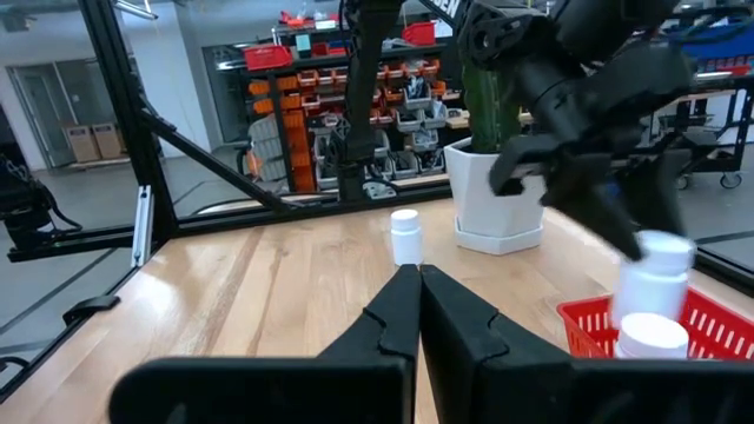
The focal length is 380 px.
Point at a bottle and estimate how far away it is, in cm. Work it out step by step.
Position in the image: (404, 218)
Endpoints: (391, 238), (421, 236)
Apparent size = sqrt((421 - 391)**2 + (238 - 236)**2) = 30 px
Real size ~ 3.9 cm
Distance = focal length * real size / apparent size = 380 * 3.9 / 30 = 49.4 cm
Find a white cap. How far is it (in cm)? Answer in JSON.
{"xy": [653, 337], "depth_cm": 23.7}
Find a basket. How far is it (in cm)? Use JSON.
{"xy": [721, 331], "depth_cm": 28.2}
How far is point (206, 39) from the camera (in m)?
4.430
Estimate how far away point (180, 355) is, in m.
0.391
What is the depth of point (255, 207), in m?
0.770
